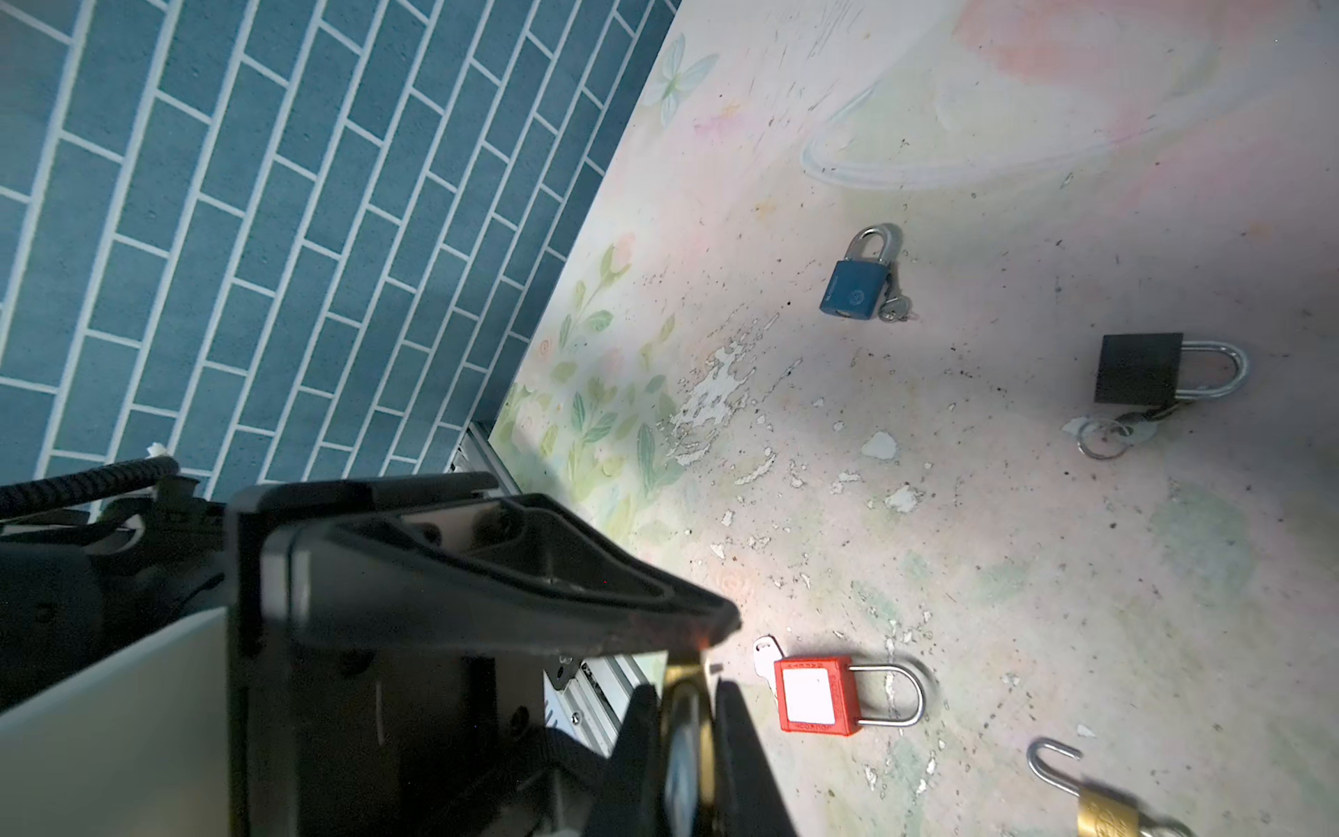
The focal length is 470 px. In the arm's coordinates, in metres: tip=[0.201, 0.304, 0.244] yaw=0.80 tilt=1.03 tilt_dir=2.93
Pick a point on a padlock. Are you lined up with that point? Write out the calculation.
Padlock: at (858, 283)
Where the gripper would land if lowered vertically: (954, 650)
Error right in the image ≈ -0.015 m
Error up in the image ≈ 0.221 m
Image right, in the arm's axes = (cos(yaw), sin(yaw)) = (cos(0.80), sin(0.80)) = (0.697, 0.717)
Image up, in the arm's axes = (-sin(yaw), cos(yaw)) = (-0.717, 0.697)
Move = error right · image right + error up · image up = -0.015 · (0.697, 0.717) + 0.221 · (-0.717, 0.697) = (-0.169, 0.143) m
New position = tip + move = (0.201, 0.304) + (-0.169, 0.143) = (0.032, 0.447) m
Length of the move = √((-0.169)² + 0.143²) = 0.221 m
Lined up (within 0.02 m)? 0.221 ≥ 0.02, so no
